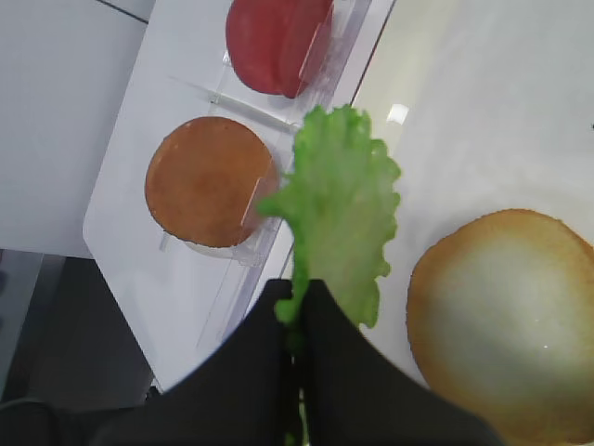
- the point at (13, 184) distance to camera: 25.1 in
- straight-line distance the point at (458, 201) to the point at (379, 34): 5.2 in
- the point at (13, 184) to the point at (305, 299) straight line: 26.4 in
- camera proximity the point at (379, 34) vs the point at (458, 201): the point at (458, 201)
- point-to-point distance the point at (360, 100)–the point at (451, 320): 6.0 in
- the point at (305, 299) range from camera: 4.1 in
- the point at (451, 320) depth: 8.2 in
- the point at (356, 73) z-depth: 12.2 in
